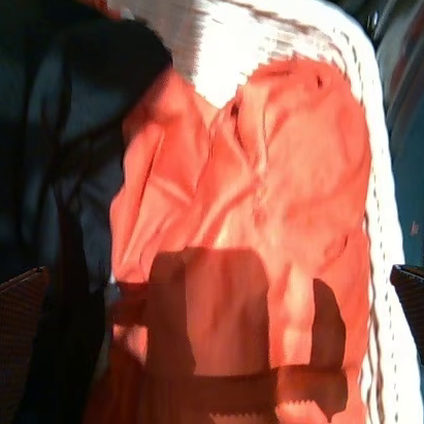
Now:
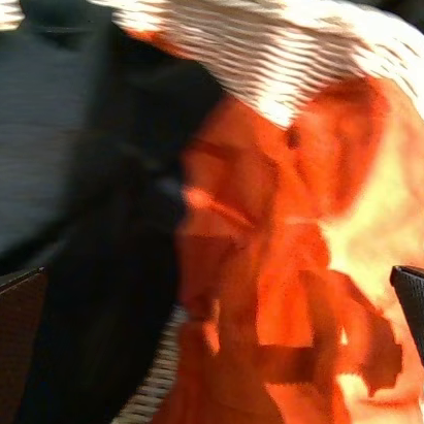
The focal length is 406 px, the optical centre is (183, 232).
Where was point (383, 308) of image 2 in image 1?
[323, 274]
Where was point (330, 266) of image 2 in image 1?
[272, 232]
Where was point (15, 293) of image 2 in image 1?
on the gripper
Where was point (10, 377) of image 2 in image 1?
on the gripper
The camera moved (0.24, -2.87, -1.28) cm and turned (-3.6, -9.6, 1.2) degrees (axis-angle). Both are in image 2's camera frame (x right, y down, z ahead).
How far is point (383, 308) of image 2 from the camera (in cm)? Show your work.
Match in image 1: (323, 274)
Lens distortion: small
Corrected for the turn = (323, 274) rotated by (3.6, 9.6, -1.2) degrees = (404, 247)
Disparity in y = 247 - 308 = -61 px
Pixels from centre = 247 - 232 = 15 px
Depth = (focal length * move down - pixels from centre * move ahead) / disparity = (406 * (-2.87) - 15 * (-1.28)) / (-61) = (-1165.22 - (-19.2)) / (-61) = -1146.02 / (-61) = 18.8 cm
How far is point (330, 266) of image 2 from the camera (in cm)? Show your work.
Match in image 1: (272, 232)
Lens distortion: small
Corrected for the turn = (272, 232) rotated by (3.6, 9.6, -1.2) degrees = (347, 203)
Disparity in y = 203 - 266 = -63 px
Pixels from centre = 203 - 232 = -29 px
Depth = (focal length * move down - pixels from centre * move ahead) / disparity = (406 * (-2.87) - (-29) * (-1.28)) / (-63) = (-1165.22 - 37.12) / (-63) = -1202.34 / (-63) = 19.1 cm
